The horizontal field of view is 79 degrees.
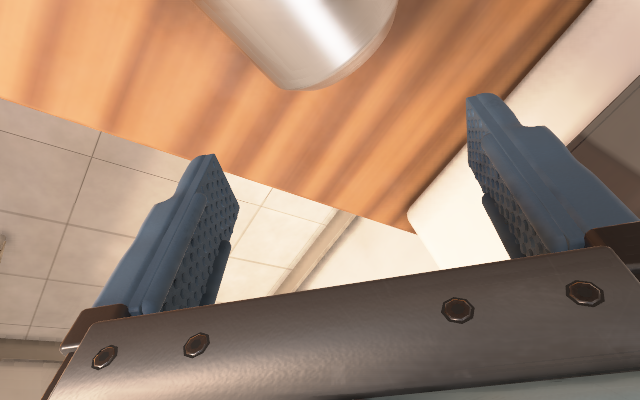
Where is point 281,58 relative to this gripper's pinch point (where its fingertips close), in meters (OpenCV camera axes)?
(-0.027, -0.053, 0.038)

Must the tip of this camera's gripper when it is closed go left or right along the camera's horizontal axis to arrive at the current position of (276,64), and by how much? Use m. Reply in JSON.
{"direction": "left", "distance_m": 0.030}

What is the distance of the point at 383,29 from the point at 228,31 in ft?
0.248

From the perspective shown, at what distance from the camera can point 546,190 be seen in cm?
8.9

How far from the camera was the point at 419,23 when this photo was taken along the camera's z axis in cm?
28.3

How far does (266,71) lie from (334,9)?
0.052m

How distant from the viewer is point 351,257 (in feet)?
5.213

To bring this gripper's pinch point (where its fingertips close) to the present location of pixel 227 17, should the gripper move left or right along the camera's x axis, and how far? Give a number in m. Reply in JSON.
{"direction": "left", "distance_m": 0.050}

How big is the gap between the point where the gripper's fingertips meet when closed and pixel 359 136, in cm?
18.7

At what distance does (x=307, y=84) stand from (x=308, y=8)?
0.040 meters

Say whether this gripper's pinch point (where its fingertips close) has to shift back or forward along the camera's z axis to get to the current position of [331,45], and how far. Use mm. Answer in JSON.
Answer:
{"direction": "forward", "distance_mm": 31}

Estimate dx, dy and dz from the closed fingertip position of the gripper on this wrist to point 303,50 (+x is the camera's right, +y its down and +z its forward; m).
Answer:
(-0.016, -0.054, 0.032)

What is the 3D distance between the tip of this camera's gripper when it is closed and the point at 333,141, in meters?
0.180

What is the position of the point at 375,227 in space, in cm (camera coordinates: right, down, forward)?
(21.7, 10.7, 152.1)

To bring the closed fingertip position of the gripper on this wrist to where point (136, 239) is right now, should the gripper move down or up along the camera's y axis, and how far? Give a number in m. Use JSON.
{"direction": "down", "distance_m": 0.028}

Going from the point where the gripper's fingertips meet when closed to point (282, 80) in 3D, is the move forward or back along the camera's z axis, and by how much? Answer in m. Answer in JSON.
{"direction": "forward", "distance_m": 0.055}

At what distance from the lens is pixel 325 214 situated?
5.502 feet

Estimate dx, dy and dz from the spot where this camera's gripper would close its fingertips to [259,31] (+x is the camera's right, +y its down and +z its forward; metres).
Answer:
(-0.036, -0.061, 0.026)

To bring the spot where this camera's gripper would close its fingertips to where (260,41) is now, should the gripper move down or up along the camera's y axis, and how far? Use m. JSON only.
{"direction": "up", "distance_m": 0.058}

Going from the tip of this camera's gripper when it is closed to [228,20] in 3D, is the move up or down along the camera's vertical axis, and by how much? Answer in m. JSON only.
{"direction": "up", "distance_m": 0.066}
